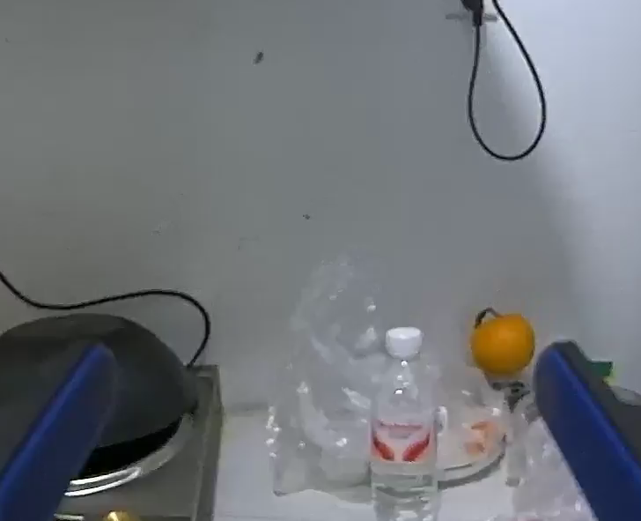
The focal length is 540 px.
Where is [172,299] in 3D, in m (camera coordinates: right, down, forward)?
(-0.225, 0.062, 0.801)

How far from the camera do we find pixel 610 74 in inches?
31.05

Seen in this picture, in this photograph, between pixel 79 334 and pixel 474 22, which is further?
pixel 474 22

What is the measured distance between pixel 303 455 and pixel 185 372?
0.192 meters

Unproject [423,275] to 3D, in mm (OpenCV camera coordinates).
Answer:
(159, 24, 822)

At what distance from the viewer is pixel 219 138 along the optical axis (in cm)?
76.6

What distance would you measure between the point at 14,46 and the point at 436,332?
2.693 feet

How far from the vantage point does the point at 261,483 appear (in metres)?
0.621

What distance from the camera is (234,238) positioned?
2.600 ft

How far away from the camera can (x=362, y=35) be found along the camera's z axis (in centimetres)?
75.4

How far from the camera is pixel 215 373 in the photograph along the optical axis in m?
0.807

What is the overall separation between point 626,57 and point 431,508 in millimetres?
787

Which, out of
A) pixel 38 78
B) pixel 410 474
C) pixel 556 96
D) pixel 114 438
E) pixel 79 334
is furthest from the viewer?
pixel 556 96

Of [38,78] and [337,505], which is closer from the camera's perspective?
[337,505]

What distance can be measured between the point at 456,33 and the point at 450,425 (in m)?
0.568

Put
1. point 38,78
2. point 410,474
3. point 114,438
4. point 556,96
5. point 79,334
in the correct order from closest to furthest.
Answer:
1. point 410,474
2. point 114,438
3. point 79,334
4. point 38,78
5. point 556,96

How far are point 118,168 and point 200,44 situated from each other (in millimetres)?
223

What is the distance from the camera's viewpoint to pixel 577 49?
2.552 ft

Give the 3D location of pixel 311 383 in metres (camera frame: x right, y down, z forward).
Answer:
(-0.010, 0.135, 0.580)

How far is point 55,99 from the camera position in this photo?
0.736 metres

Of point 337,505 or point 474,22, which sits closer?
point 337,505

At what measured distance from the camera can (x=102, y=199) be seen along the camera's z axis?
2.520 feet

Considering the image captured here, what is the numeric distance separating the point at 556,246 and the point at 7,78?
3.078 ft
